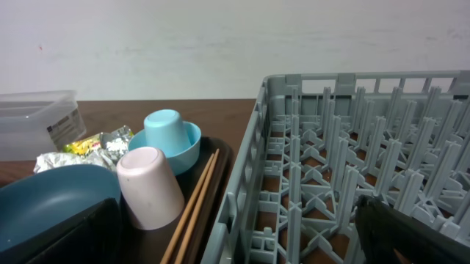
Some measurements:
**How distant is the large dark blue bowl near (42, 199) from the gripper fingertips?**
364mm

**Must the jaws be moved left so they line up with the black tray near (144, 244)? (Y/N)**
Y

**How far to go forward till I'm level with the black tray near (144, 244)?**
121mm

